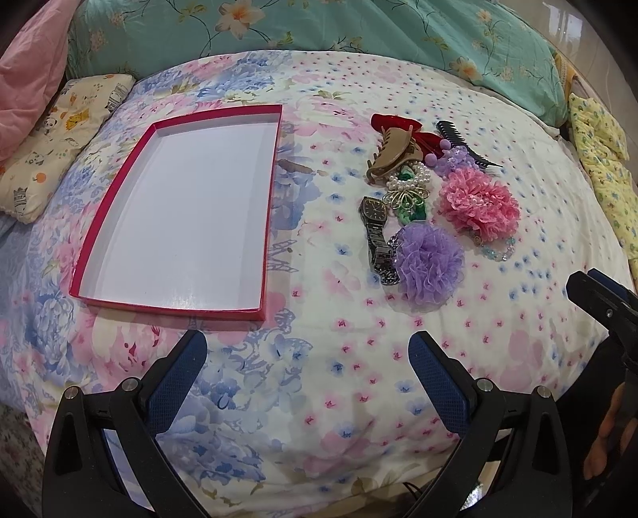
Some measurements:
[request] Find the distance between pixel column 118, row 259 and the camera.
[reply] approximately 20.7 centimetres
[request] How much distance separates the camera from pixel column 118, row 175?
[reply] approximately 23.5 centimetres
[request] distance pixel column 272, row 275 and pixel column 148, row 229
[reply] approximately 15.1 centimetres
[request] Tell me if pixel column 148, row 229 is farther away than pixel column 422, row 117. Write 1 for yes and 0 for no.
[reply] 0
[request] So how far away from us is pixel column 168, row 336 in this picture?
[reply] approximately 17.3 centimetres
